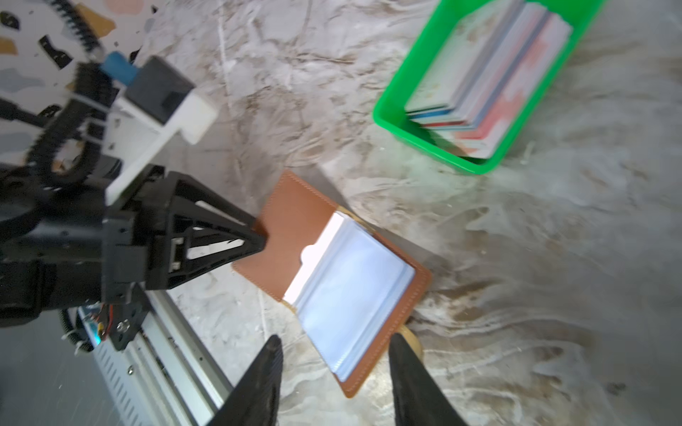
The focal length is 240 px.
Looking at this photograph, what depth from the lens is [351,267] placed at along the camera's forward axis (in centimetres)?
20.1

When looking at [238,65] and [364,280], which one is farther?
[238,65]

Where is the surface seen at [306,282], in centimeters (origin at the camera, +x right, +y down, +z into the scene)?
(-2.7, 6.2, 21.9)

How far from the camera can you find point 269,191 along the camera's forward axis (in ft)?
0.87

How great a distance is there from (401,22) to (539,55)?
136 mm

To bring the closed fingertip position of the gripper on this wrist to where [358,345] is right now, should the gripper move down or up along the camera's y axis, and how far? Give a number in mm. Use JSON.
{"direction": "down", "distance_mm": 44}

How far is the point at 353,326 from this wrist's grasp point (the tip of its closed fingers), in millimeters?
99

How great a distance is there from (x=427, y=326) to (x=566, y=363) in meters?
0.08

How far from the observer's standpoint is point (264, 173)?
0.28 metres

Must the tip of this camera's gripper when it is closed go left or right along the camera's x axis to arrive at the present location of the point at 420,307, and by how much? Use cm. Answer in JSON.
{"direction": "right", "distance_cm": 6.8}

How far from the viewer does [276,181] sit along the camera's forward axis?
266 millimetres

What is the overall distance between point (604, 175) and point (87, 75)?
32.8 centimetres

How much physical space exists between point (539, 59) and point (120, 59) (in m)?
0.26

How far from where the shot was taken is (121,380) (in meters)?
0.30

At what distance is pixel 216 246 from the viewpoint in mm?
234

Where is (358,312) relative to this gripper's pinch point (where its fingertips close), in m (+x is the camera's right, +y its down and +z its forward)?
(0.019, 0.024, 0.093)

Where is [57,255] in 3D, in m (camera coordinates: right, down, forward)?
(-0.177, 0.026, 0.152)

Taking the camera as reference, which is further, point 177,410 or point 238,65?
point 238,65

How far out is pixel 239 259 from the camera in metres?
0.21

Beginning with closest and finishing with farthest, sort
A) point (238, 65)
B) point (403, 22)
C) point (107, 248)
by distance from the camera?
1. point (107, 248)
2. point (403, 22)
3. point (238, 65)

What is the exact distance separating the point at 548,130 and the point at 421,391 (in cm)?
20.1

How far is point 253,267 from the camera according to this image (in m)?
0.23

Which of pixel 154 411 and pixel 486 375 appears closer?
pixel 486 375

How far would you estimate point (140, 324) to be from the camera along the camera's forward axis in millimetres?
309

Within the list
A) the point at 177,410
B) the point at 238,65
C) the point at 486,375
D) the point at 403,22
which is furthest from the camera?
the point at 238,65

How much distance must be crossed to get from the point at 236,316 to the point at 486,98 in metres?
0.29

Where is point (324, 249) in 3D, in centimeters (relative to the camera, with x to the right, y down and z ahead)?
(-1.0, 3.3, 21.7)
